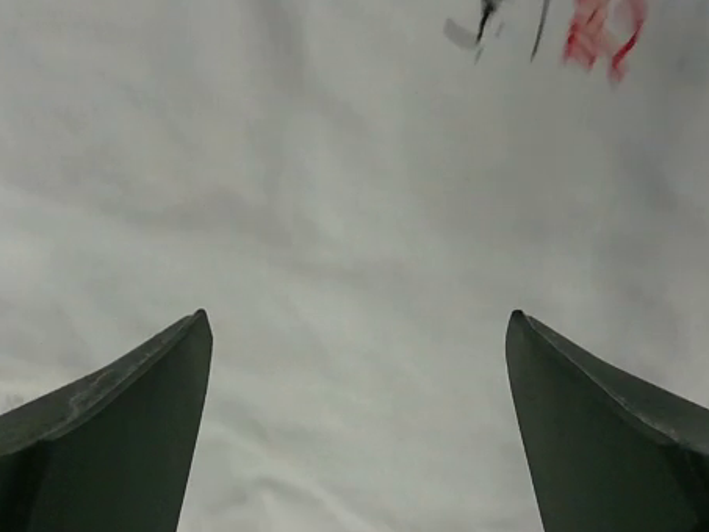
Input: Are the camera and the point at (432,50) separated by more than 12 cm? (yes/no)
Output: Yes.
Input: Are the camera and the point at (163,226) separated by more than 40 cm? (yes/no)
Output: No.
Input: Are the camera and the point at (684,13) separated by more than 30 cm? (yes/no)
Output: No.
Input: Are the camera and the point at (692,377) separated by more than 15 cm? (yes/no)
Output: Yes.
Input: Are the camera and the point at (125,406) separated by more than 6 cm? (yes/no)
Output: Yes.
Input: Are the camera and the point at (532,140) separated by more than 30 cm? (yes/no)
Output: No.
